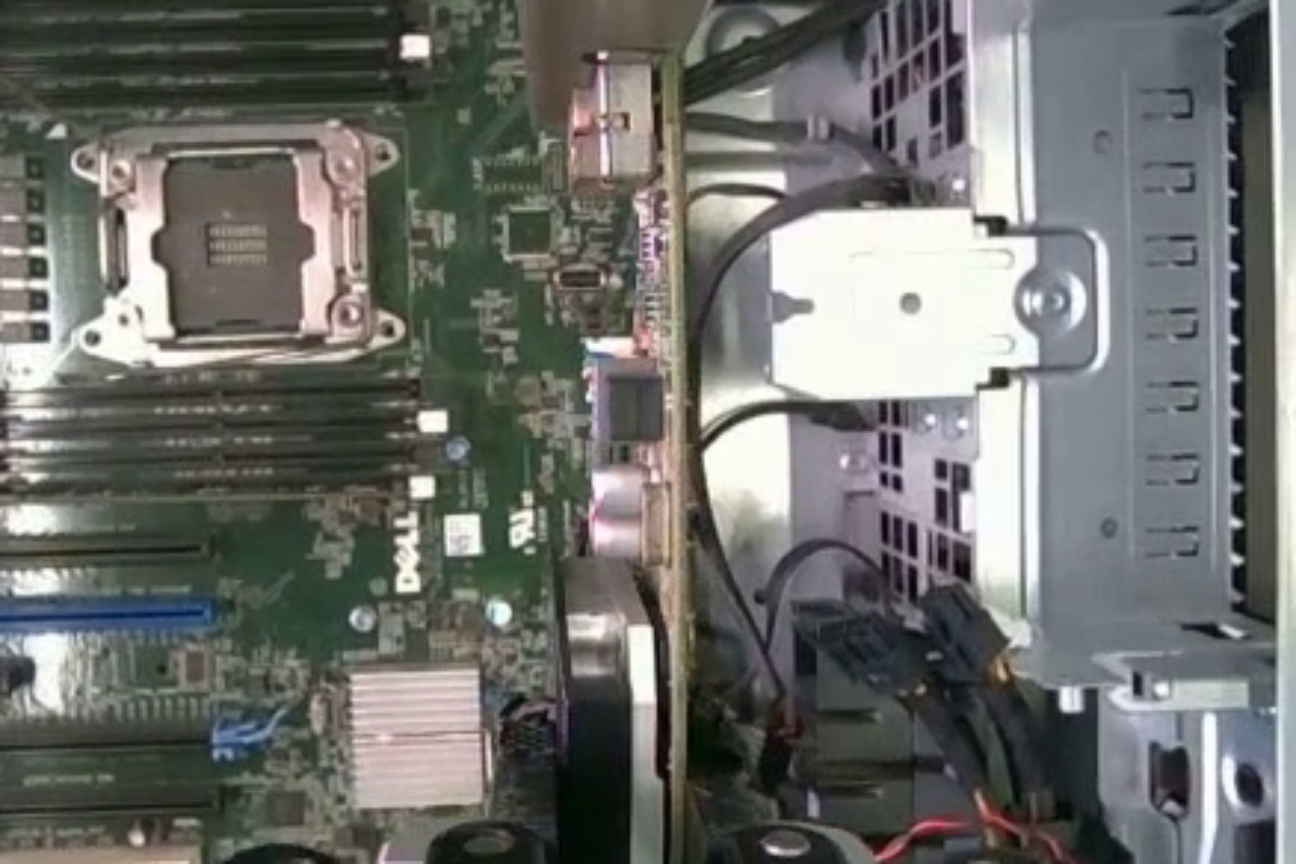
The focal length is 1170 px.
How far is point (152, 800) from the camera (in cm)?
37.3
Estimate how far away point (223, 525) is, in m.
0.373
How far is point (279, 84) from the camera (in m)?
0.367
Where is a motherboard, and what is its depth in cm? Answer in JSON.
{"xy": [205, 309], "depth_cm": 36.8}
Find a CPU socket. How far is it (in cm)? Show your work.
Position in the image: (232, 229)
Endpoints: (103, 247), (366, 242)
Size in pixels = √((366 − 103)² + (247 − 242)²) = 263 px
Physical size ≈ 8.3 cm
Distance = focal length × physical size / size in pixels = 1170 × 8.3 / 263 = 36.9 cm
